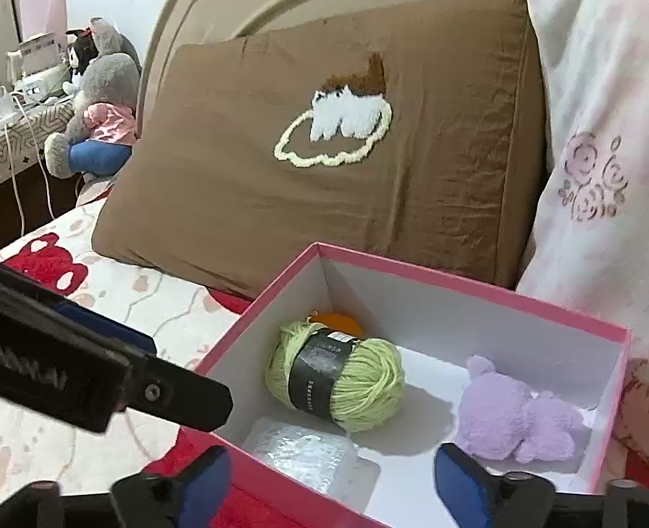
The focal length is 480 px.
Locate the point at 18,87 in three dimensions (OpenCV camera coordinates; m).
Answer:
(-0.941, -0.594, 1.223)

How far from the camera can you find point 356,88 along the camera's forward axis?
440mm

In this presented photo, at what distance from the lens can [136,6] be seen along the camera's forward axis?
1048 mm

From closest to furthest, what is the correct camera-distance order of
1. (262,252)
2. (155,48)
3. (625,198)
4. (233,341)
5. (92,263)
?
1. (625,198)
2. (233,341)
3. (262,252)
4. (92,263)
5. (155,48)

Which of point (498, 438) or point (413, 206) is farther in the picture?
point (413, 206)

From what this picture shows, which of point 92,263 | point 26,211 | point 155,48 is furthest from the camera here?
point 26,211

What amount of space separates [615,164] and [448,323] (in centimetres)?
18.8

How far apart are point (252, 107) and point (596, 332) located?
1.462 feet

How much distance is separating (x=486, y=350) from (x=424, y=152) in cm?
17.3

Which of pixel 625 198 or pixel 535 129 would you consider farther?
pixel 535 129

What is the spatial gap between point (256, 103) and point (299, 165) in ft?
0.455

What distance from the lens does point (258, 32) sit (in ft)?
2.131

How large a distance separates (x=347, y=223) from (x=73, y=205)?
40.72 inches

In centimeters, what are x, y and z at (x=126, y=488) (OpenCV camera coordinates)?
(-3.9, 4.2, 8.0)

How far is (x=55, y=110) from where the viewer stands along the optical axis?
1.115 meters

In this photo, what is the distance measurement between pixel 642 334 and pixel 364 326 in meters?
0.256

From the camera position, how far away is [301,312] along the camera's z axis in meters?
0.429

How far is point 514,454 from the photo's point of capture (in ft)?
1.058

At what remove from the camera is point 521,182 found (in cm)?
38.4

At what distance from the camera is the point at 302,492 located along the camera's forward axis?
25.6 cm

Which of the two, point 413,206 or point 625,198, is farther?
point 413,206

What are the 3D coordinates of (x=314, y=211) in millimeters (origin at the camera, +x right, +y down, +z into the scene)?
(-10, -50, 464)

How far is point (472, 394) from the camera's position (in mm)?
355
